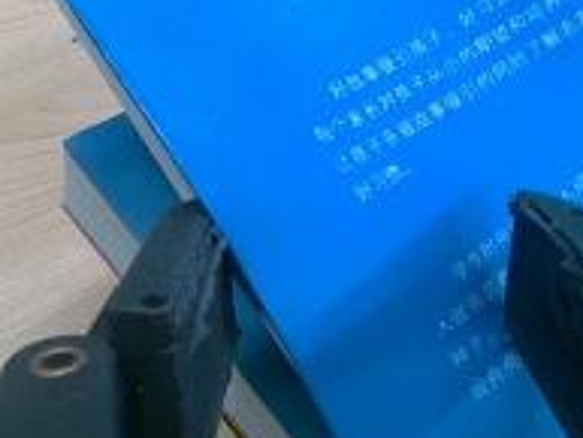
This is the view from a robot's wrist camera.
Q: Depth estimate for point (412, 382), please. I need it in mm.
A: 95 millimetres
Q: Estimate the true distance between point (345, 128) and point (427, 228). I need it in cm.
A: 1.9 centimetres
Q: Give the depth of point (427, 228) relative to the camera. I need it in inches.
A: 3.9 inches
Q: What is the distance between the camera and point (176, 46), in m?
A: 0.096 metres
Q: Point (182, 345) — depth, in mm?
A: 73 millimetres
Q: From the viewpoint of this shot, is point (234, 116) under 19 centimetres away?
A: yes
